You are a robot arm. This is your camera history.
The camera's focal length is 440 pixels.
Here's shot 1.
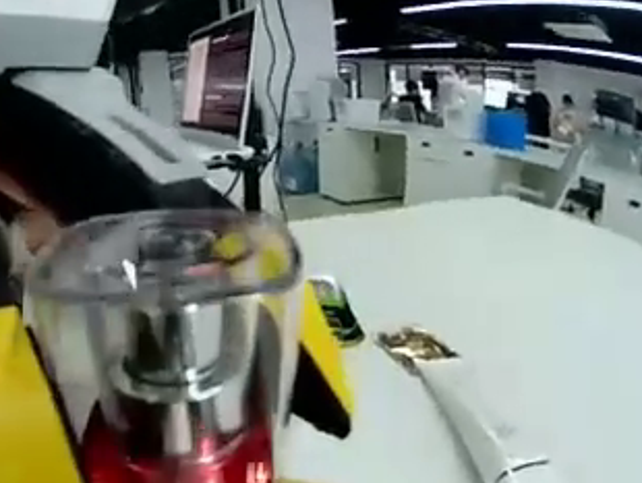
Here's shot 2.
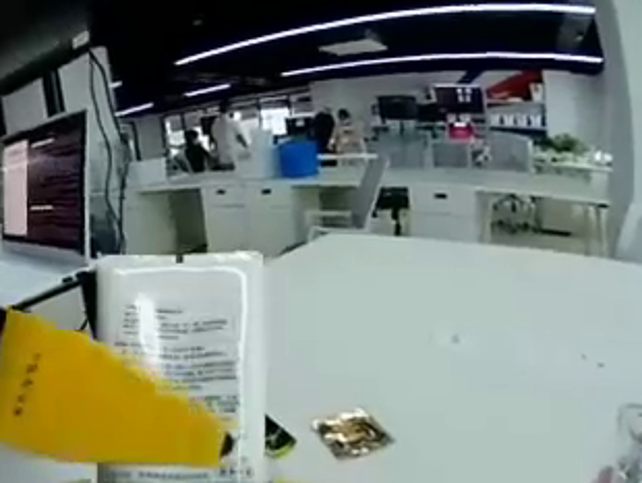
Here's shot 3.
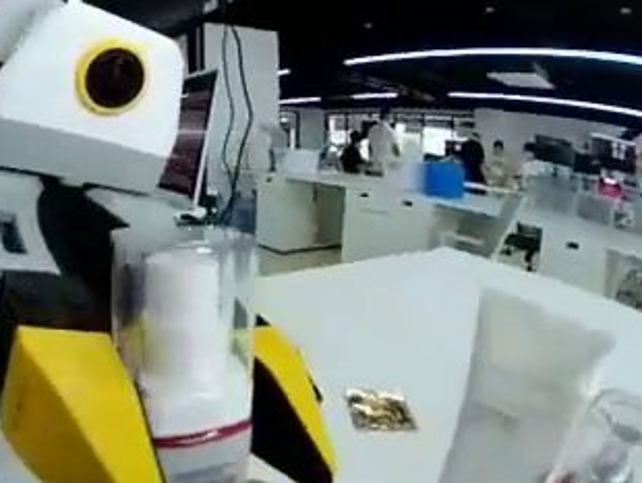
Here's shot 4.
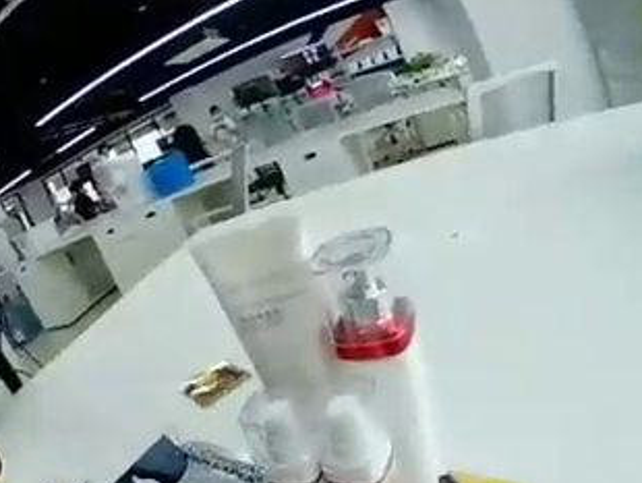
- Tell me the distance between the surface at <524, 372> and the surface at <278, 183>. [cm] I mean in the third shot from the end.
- 246.0 centimeters.
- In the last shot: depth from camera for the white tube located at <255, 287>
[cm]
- 21.4 centimeters.
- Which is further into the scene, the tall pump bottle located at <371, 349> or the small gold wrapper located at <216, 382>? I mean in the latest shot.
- The small gold wrapper.
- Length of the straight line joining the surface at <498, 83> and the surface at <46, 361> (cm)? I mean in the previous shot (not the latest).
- 657.4 centimeters.
